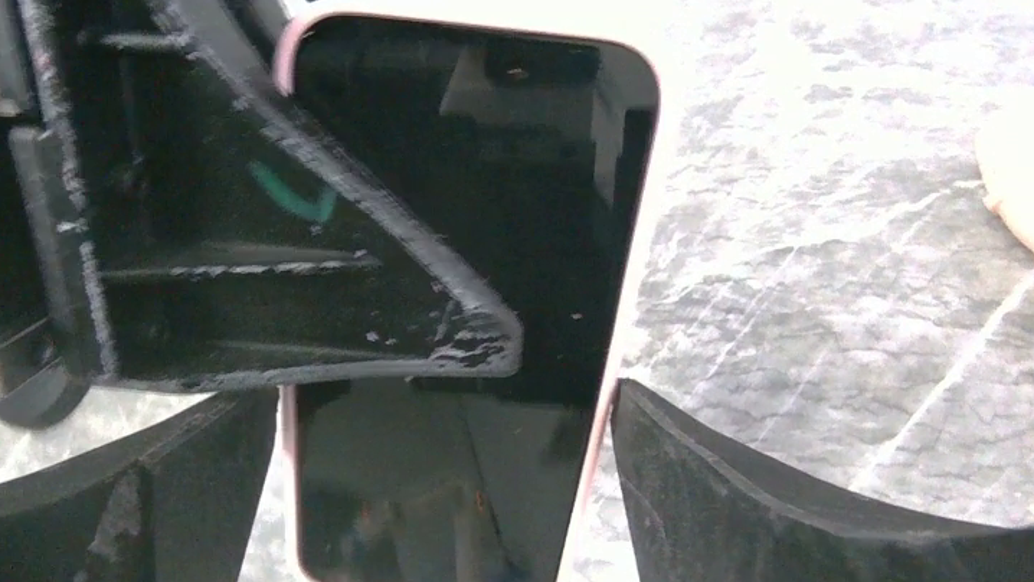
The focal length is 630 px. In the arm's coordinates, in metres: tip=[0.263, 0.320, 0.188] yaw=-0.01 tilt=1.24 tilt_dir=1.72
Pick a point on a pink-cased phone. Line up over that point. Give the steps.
Pink-cased phone: pixel (549, 15)
Where the gripper would land: (440, 392)
Error right in the image: about 0.043 m
Error up in the image: about 0.055 m
Image right, in the arm's axes = (cos(yaw), sin(yaw)) = (cos(-0.01), sin(-0.01)) = (1.000, -0.010)
Image up, in the arm's axes = (-sin(yaw), cos(yaw)) = (0.010, 1.000)
Move = error right * image right + error up * image up = 0.043 * (1.000, -0.010) + 0.055 * (0.010, 1.000) = (0.044, 0.055) m
Goal = tip + move = (0.263, 0.320) + (0.044, 0.055) = (0.307, 0.375) m
Length of the move = sqrt(0.044^2 + 0.055^2) = 0.070 m
Lined up before moving (within 0.02 m)? 0.070 >= 0.02, so no
